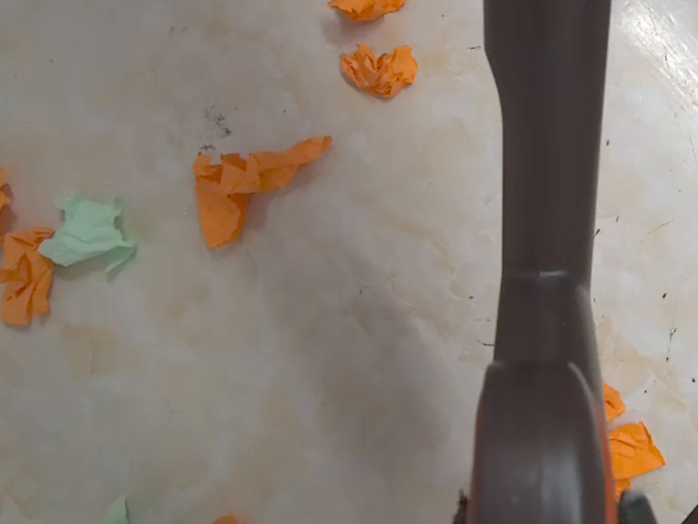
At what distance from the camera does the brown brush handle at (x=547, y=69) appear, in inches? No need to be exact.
~3 inches.
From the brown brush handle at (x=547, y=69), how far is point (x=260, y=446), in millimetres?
~336 millimetres.
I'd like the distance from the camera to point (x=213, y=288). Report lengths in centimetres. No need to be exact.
~41 centimetres.
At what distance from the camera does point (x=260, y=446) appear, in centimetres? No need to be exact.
~39 centimetres.
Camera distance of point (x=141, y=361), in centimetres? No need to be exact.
~43 centimetres.
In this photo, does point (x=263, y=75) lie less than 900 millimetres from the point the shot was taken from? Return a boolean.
True
